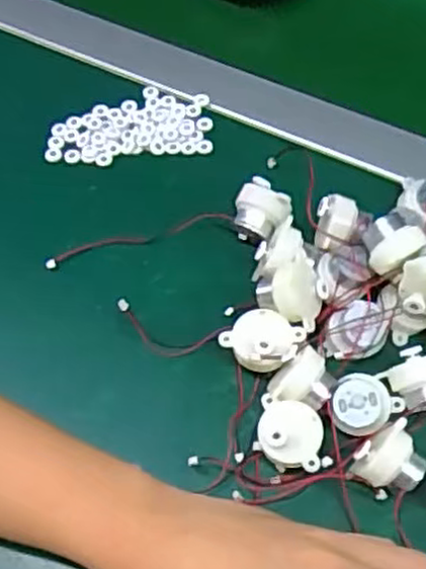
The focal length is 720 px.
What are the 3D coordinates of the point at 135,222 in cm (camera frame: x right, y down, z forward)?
(-4.8, -3.7, 44.8)

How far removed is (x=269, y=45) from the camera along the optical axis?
58.2 centimetres

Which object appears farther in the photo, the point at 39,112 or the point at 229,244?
the point at 39,112

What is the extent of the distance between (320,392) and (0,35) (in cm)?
36.2

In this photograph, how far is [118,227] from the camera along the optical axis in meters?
0.448

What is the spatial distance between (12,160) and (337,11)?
26.8 cm

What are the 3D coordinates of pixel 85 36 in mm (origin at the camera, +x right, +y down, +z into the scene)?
(-93, -178, 539)

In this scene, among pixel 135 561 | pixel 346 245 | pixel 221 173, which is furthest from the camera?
pixel 221 173

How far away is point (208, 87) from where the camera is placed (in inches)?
19.99

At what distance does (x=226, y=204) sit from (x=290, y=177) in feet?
0.176

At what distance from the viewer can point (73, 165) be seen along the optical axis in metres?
0.481

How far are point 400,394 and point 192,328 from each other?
0.397 ft

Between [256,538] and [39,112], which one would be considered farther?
[39,112]

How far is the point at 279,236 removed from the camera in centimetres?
41.3

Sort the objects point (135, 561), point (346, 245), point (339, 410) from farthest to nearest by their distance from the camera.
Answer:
point (346, 245) > point (339, 410) > point (135, 561)

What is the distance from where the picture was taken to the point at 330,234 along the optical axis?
417 millimetres

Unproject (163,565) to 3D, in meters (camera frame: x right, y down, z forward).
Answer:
(-0.022, 0.123, 0.307)

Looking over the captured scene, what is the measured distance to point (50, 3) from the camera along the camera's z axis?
22.07 inches

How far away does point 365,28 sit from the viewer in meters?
0.565

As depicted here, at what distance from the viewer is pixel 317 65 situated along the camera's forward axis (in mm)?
570

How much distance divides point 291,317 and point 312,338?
0.056ft

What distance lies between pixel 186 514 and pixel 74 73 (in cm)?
33.5

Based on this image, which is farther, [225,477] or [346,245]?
[346,245]
